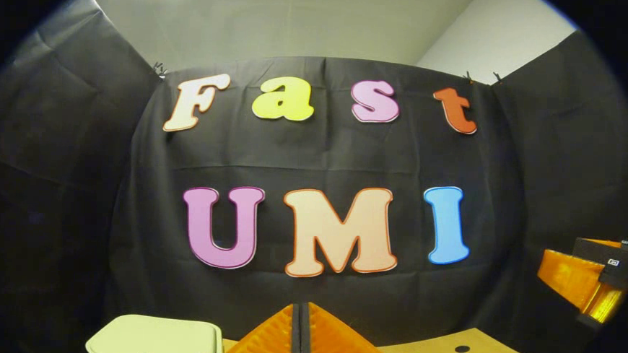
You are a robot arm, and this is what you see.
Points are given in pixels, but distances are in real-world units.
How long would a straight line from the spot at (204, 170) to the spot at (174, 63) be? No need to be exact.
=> around 2211 millimetres
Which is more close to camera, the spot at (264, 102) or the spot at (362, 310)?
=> the spot at (362, 310)
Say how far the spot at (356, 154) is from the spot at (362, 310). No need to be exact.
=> around 576 millimetres
